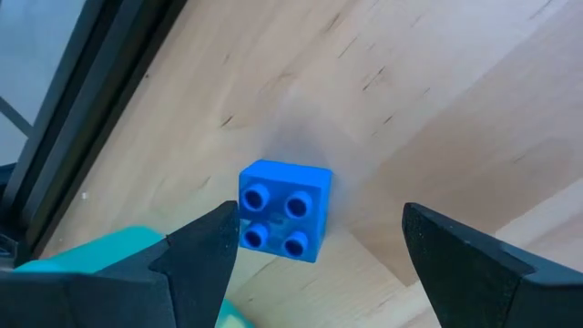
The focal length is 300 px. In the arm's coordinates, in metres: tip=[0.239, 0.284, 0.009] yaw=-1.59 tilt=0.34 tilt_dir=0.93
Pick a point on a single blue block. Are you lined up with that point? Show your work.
Single blue block: pixel (283, 221)
Spot straight below the gripper: (321, 218)
Gap right in the picture ≈ -0.011 m
Gap up in the picture ≈ 0.001 m
Picture right, in the arm's axes = (cos(yaw), sin(yaw)) = (cos(-1.59), sin(-1.59)) = (-0.019, -1.000)
Picture up, in the arm's axes = (-sin(yaw), cos(yaw)) = (1.000, -0.019)
Move = gap right * picture right + gap up * picture up = -0.011 * (-0.019, -1.000) + 0.001 * (1.000, -0.019) = (0.001, 0.011) m
Goal = tip + move = (0.239, 0.284) + (0.001, 0.011) = (0.240, 0.295) m
Length of the move = sqrt(0.001^2 + 0.011^2) = 0.011 m
Lined up (within 0.02 m)? 0.011 < 0.02, so yes
